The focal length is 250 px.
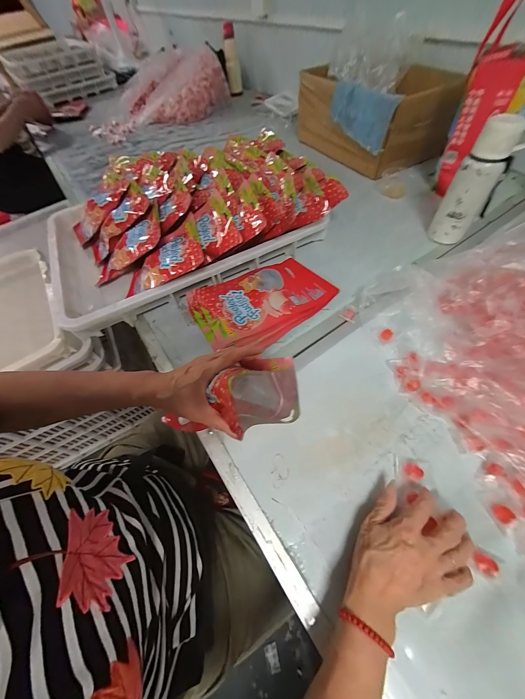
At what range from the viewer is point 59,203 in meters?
1.161

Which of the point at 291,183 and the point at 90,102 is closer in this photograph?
the point at 291,183

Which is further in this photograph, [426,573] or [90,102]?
[90,102]

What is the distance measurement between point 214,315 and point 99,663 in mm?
431

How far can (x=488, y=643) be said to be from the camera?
0.267m

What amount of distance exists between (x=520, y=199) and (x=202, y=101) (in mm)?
1251

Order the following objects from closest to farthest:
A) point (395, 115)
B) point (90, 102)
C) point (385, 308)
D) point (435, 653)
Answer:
point (435, 653)
point (385, 308)
point (395, 115)
point (90, 102)

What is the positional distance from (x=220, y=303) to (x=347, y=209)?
51.6 centimetres

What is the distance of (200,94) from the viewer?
3.475 ft

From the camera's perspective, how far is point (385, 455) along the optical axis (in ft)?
1.198

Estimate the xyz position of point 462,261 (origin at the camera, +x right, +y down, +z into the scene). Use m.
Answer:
(0.366, -0.162, 0.454)

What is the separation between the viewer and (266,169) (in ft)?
2.036

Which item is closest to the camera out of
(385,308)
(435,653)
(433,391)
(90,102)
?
(435,653)

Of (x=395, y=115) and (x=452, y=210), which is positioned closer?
(x=452, y=210)

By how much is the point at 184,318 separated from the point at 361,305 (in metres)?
0.370

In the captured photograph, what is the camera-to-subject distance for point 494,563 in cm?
29.1

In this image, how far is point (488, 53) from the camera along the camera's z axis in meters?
0.564

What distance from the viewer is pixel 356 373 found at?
0.436 metres

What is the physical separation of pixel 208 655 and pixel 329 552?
229 millimetres

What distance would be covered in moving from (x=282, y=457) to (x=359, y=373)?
0.638 feet

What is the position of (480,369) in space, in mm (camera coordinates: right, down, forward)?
(350, 33, 398)

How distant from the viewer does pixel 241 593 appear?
365mm

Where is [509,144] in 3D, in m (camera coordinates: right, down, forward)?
(0.443, -0.368, 0.446)
